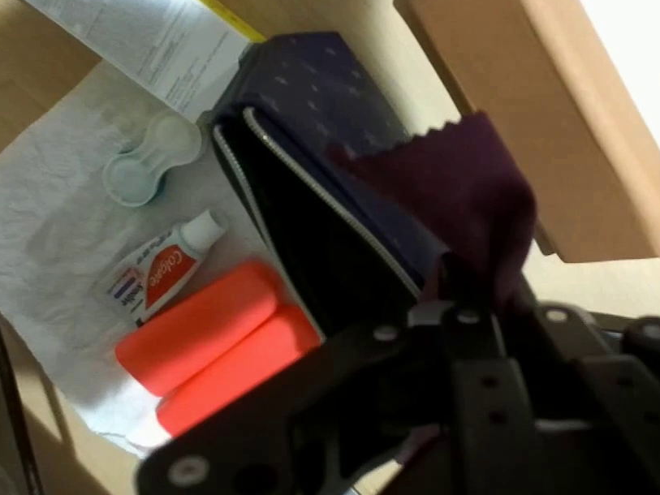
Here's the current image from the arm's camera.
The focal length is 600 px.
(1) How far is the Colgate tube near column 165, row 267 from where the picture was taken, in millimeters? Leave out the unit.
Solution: 345
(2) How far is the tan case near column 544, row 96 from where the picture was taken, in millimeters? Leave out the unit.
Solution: 254
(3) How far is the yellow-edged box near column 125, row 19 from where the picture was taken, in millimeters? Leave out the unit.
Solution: 287
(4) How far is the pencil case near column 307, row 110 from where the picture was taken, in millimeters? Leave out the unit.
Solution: 223
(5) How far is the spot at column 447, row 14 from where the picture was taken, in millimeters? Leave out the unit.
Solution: 268
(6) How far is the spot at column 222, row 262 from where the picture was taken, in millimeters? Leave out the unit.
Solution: 353
